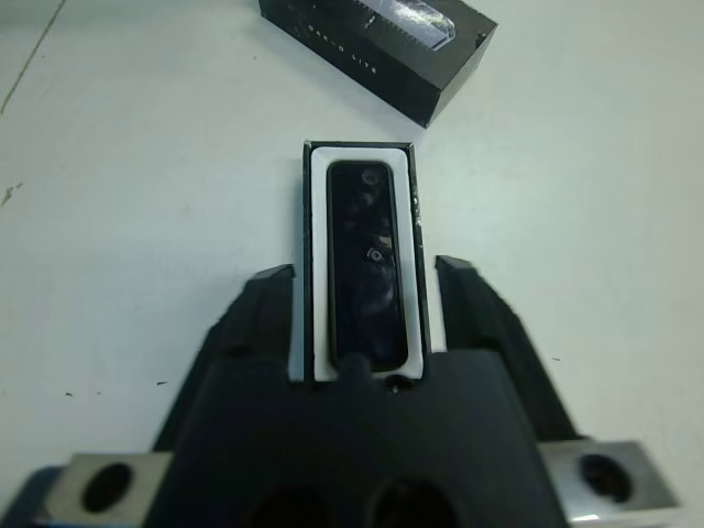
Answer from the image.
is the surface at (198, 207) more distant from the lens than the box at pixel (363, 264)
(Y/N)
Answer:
Y
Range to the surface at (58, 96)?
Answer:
6.3 inches
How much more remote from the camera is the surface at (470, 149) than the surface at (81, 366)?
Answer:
1.6 inches
